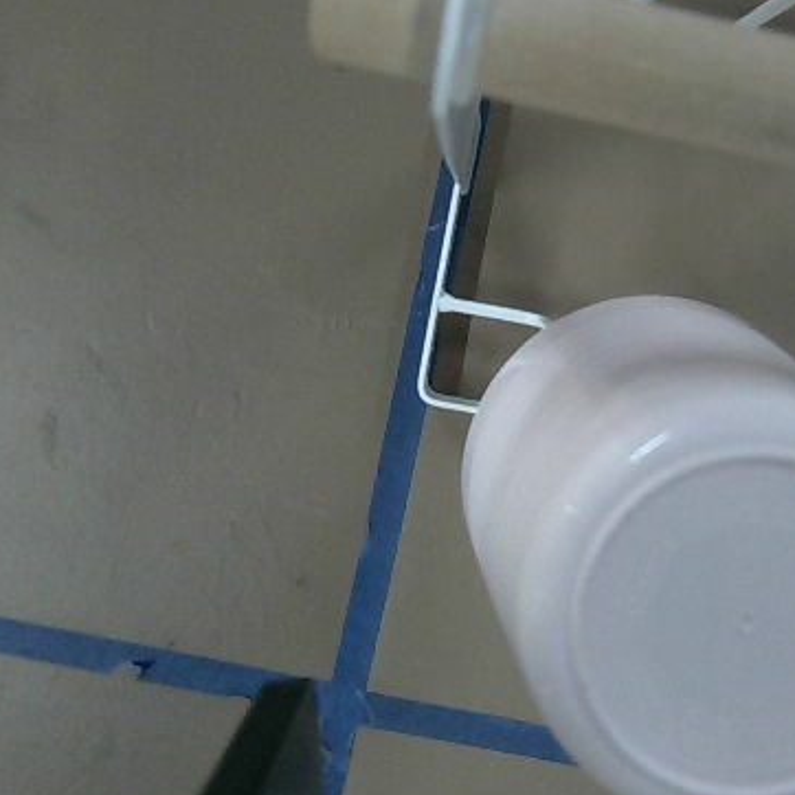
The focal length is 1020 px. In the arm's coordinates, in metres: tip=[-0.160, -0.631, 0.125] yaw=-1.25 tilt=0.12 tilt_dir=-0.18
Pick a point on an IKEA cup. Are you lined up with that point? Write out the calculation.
IKEA cup: pixel (719, 651)
Spot straight below the gripper: (621, 697)
Offset right in the image ≈ 0.008 m
Offset up in the image ≈ 0.018 m
Image right, in the arm's axes = (cos(yaw), sin(yaw)) = (cos(-1.25), sin(-1.25)) = (0.315, -0.949)
Image up, in the arm's axes = (-sin(yaw), cos(yaw)) = (0.949, 0.315)
Move = offset right · image right + offset up · image up = 0.008 · (0.315, -0.949) + 0.018 · (0.949, 0.315) = (0.020, -0.002) m
Goal = tip + move = (-0.160, -0.631) + (0.020, -0.002) = (-0.140, -0.633) m
Distance to move = √(0.020² + (-0.002)²) = 0.02010 m
Lined up (within 0.02 m)? 0.02010 ≥ 0.02, so no
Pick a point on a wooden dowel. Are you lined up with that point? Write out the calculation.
Wooden dowel: pixel (763, 75)
Spot straight below the gripper: (621, 697)
Offset right in the image ≈ 0.009 m
Offset up in the image ≈ 0.084 m
Image right, in the arm's axes = (cos(yaw), sin(yaw)) = (cos(-1.25), sin(-1.25)) = (0.315, -0.949)
Image up, in the arm's axes = (-sin(yaw), cos(yaw)) = (0.949, 0.315)
Move = offset right · image right + offset up · image up = 0.009 · (0.315, -0.949) + 0.084 · (0.949, 0.315) = (0.083, 0.018) m
Goal = tip + move = (-0.160, -0.631) + (0.083, 0.018) = (-0.077, -0.613) m
Distance to move = √(0.083² + 0.018²) = 0.085 m
Lined up (within 0.02 m)? 0.085 ≥ 0.02, so no
